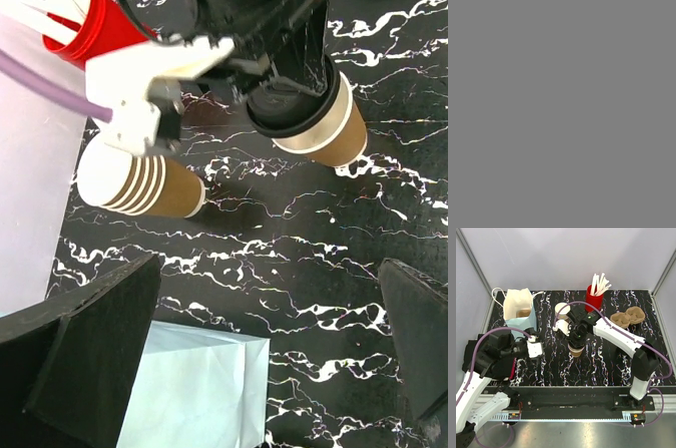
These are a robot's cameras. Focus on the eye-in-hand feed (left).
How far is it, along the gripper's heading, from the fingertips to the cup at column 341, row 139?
20.8 cm
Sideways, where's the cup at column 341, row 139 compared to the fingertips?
right by 6.3 cm
